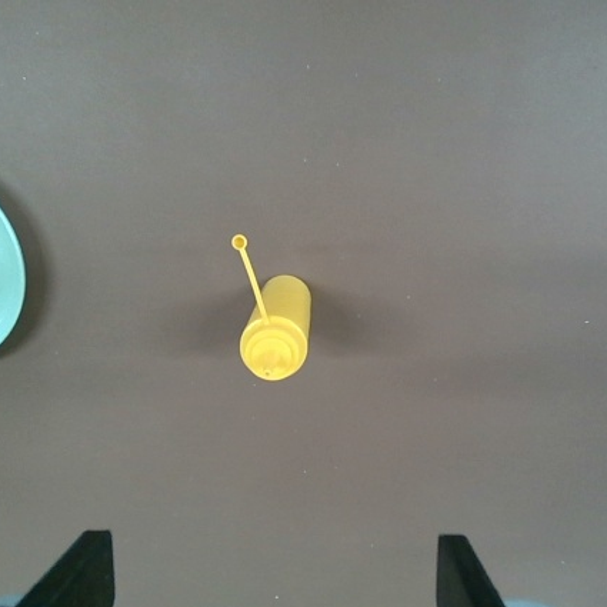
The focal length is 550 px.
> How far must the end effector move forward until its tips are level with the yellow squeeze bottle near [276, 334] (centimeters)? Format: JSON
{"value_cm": 21.6}
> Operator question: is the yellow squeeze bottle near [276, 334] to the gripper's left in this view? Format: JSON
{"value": true}
